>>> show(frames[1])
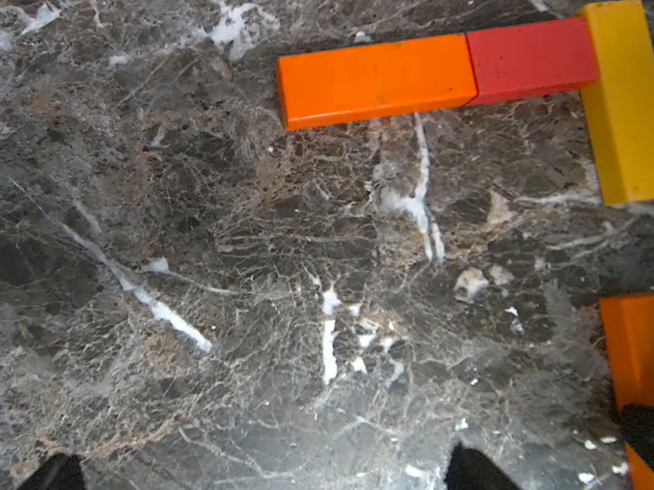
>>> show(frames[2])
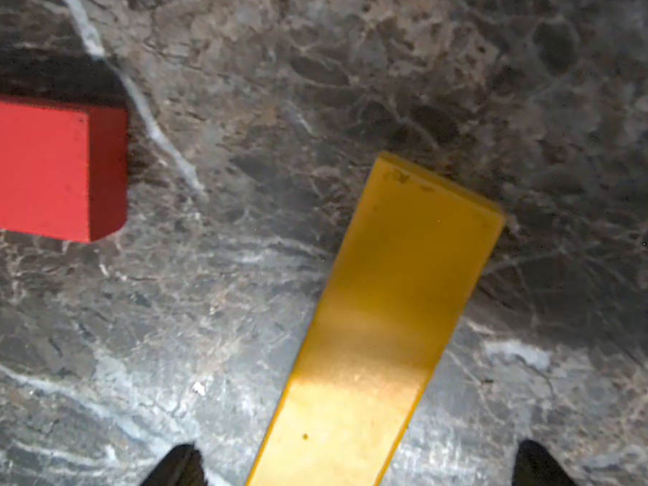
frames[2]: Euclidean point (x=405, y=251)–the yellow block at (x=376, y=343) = 2.1 cm.
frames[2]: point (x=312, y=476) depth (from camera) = 12.4 cm.
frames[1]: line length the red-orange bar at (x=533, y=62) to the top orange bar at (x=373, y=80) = 7.7 cm.
